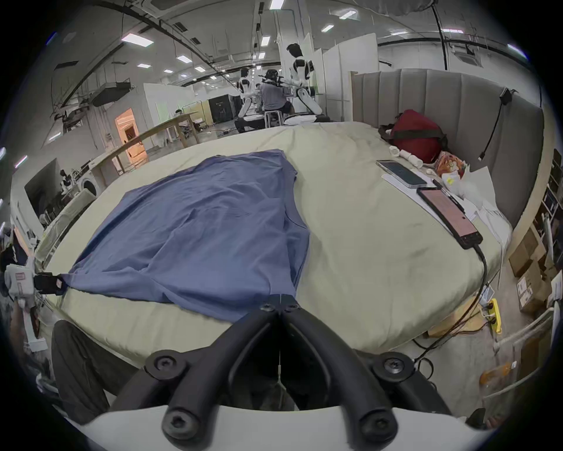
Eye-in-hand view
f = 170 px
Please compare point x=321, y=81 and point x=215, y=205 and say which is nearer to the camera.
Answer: point x=215, y=205
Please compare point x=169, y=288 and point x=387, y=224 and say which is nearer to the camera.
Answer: point x=169, y=288
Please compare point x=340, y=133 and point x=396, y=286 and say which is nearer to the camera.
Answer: point x=396, y=286
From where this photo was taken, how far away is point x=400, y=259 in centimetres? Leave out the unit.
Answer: 17.2
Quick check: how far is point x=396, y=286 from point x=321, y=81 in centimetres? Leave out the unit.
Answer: 434.0
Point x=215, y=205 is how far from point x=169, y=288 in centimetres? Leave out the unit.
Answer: 17.1
